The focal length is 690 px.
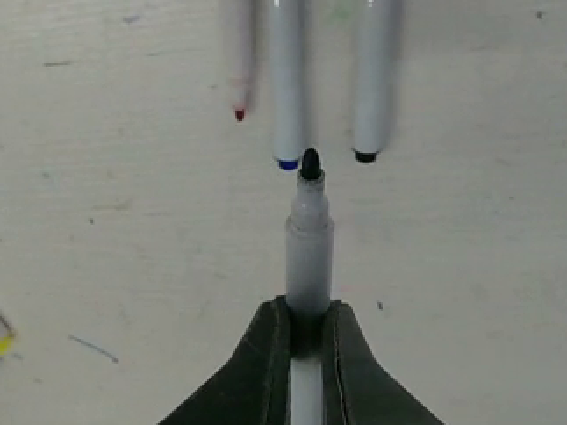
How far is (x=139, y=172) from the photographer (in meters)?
0.243

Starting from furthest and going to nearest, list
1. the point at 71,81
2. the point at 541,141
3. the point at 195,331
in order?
the point at 195,331
the point at 71,81
the point at 541,141

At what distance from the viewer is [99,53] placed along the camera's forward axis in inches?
8.50

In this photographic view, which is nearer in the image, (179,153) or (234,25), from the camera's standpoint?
(234,25)

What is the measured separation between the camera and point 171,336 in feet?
0.977

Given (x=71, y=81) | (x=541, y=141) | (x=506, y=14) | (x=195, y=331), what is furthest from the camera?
(x=195, y=331)

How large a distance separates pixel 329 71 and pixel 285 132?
0.085ft

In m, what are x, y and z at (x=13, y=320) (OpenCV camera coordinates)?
(-0.120, 0.048, 0.314)

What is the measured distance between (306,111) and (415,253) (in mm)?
66

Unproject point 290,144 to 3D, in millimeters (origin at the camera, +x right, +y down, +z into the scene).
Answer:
(2, -22, 220)

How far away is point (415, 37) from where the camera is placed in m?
0.190

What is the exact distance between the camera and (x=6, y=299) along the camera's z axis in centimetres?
30.5

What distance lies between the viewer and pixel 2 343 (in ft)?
1.039

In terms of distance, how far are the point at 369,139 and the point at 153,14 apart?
74mm

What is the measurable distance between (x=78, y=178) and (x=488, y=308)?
15.6 centimetres

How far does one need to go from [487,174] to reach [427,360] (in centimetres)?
9.3

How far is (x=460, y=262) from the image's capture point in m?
0.238

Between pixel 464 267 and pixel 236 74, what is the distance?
0.339 feet

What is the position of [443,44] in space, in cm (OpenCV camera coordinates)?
(4.5, -4.7, 19.0)

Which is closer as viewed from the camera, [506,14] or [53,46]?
[506,14]

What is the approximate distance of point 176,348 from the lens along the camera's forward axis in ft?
0.993

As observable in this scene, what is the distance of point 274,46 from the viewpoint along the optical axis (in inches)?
7.85

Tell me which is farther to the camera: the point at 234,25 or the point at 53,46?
the point at 53,46
